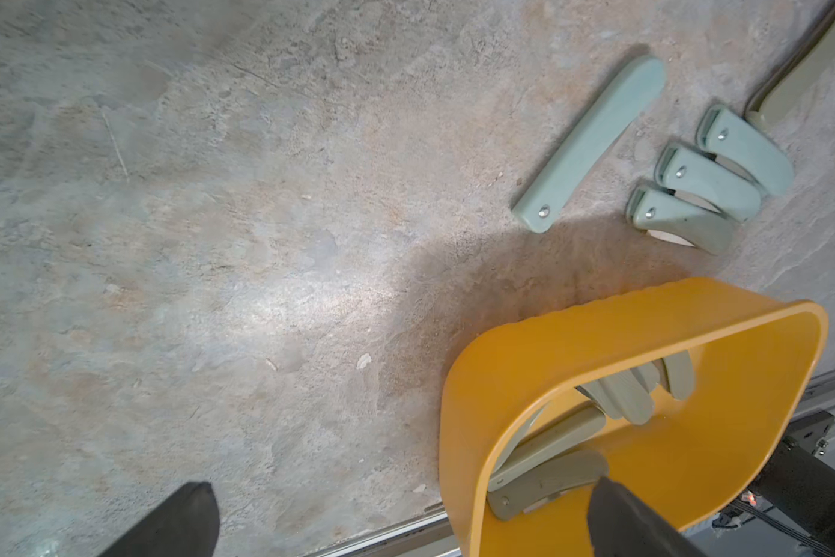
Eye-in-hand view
Laterally, the yellow box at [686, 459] lies away from the gripper tips by 21.2 cm to the right.
The gripper's remaining advance to be level with the yellow box is 14.7 cm.
